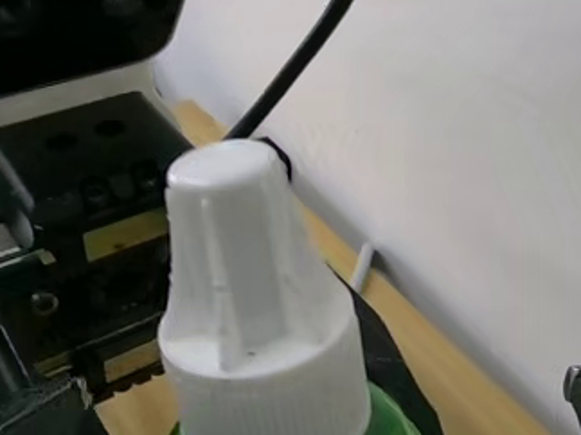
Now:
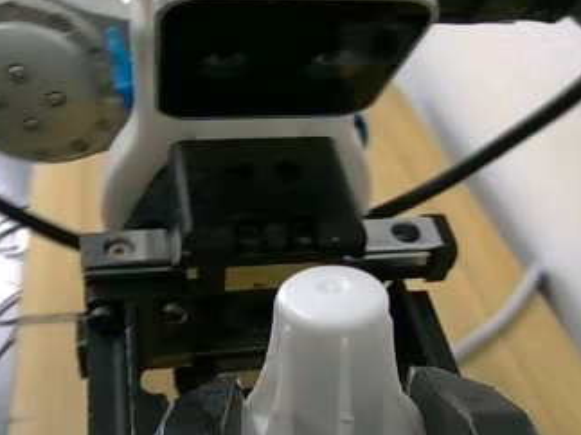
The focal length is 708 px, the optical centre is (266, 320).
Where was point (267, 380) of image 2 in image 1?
moved
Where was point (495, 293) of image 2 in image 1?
hidden
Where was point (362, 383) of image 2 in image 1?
moved
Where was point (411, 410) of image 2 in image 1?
moved
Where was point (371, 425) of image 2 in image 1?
moved
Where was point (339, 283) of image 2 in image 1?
moved
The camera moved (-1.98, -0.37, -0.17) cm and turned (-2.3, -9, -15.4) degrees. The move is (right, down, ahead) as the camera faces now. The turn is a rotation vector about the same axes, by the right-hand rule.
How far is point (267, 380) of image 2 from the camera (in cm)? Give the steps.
Same point in image 1: it moved, so can't triangulate
Depth by eye ≈ 9.2 cm
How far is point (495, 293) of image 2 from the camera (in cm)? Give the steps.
Same point in image 1: hidden, so can't triangulate
Depth by eye ≈ 39.7 cm
